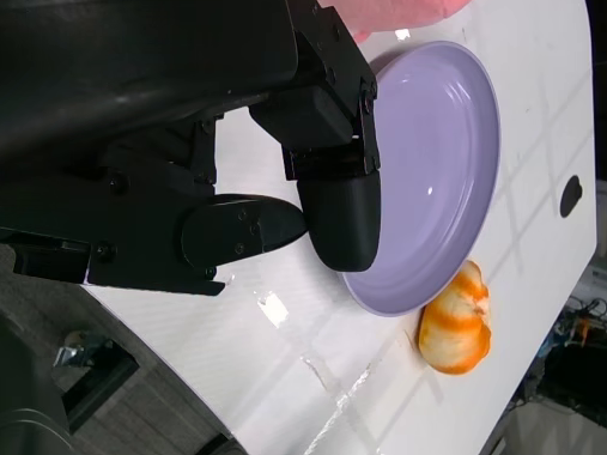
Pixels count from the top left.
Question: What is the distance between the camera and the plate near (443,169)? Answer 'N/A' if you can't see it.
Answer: around 38.9 centimeters

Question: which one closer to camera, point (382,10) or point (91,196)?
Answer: point (91,196)

